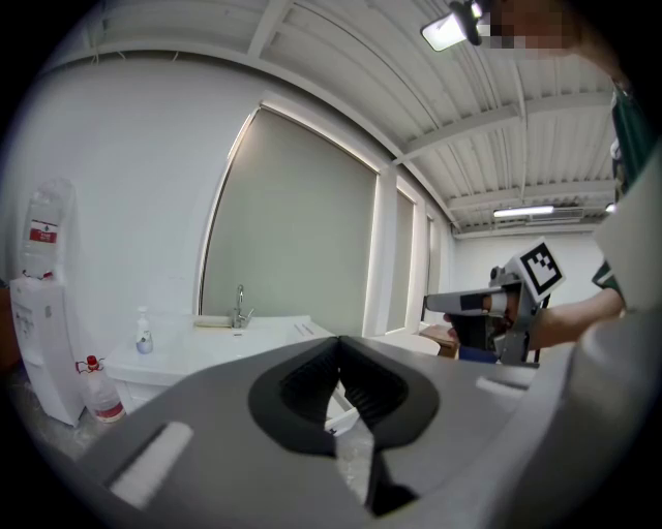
How far does the camera sit from the spot at (314, 321)? -> The spot at (314, 321) has a depth from the camera of 1.29 m.
Camera-to-sink cabinet near (233, 346) range? -> The distance between the lens and the sink cabinet near (233, 346) is 0.68 m.
what's the real distance the sink cabinet near (233, 346) to the spot at (295, 125) -> In the real scene, the sink cabinet near (233, 346) and the spot at (295, 125) are separated by 1.80 m, point to point.
how far away is the spot at (309, 124) from the camera in this shot -> The spot at (309, 124) is at a depth of 1.19 m.
